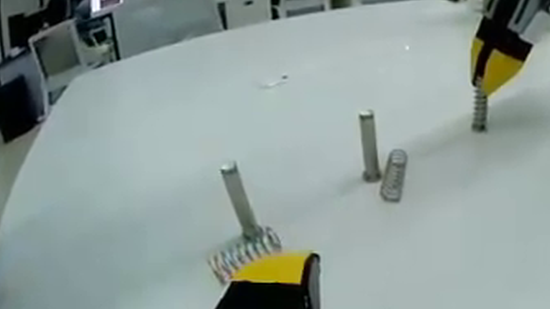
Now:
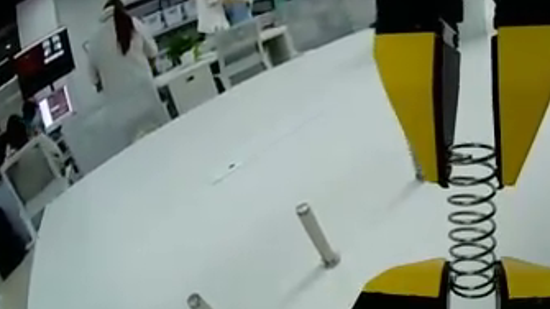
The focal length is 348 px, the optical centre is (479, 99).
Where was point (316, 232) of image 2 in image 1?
[370, 141]
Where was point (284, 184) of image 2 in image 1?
[336, 104]
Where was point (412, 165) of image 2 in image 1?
[473, 116]
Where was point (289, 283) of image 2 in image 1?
[323, 188]
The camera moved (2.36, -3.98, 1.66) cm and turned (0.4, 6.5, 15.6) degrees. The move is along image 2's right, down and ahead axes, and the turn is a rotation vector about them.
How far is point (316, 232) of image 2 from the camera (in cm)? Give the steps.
Same point in image 1: (370, 141)
Lens distortion: too large to triangulate
Depth by eye ≈ 22.4 cm
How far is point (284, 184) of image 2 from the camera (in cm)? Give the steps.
Same point in image 1: (336, 104)
Lens distortion: too large to triangulate
Depth by eye ≈ 35.7 cm
